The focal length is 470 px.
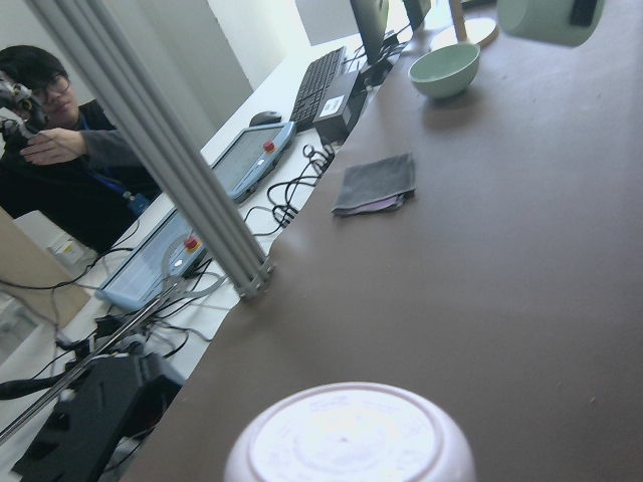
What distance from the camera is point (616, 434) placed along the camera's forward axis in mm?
400

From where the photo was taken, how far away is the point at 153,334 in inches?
34.13

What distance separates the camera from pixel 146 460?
56.7 cm

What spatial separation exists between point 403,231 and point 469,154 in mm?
189

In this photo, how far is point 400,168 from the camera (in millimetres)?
842

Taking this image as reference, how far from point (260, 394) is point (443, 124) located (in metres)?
0.61

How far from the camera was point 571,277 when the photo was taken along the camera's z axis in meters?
0.54

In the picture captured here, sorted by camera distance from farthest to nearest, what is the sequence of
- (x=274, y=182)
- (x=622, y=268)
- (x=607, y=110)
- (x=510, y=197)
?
1. (x=274, y=182)
2. (x=607, y=110)
3. (x=510, y=197)
4. (x=622, y=268)

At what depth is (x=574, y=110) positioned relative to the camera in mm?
757

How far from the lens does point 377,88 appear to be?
4.002 ft

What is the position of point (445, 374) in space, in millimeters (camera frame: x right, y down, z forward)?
(140, 147, 528)

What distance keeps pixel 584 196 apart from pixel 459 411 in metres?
0.34

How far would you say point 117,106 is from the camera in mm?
540

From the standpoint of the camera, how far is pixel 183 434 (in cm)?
57.6

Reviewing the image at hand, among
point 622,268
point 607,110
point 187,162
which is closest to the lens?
point 622,268

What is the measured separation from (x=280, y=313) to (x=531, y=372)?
0.35 meters

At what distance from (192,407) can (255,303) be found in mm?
188

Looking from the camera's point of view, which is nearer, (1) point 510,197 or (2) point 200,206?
(2) point 200,206

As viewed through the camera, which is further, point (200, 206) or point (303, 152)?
point (303, 152)

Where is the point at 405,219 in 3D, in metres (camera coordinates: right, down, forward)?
(0.134, -0.039, 0.754)

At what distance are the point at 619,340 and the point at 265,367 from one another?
16.00 inches

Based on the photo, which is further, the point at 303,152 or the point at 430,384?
the point at 303,152

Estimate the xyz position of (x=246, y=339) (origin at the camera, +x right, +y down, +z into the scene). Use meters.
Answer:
(-0.109, 0.139, 0.677)
